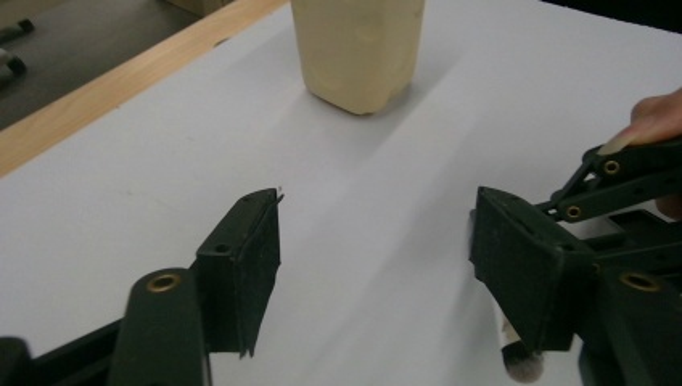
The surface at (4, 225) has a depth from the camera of 25 cm.
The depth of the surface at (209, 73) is 35 cm.
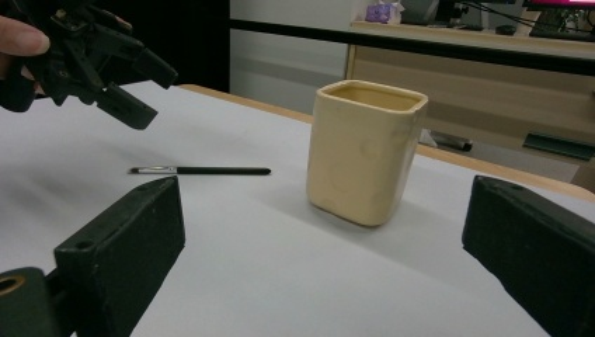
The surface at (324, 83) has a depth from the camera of 158 cm.
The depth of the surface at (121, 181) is 31 cm.
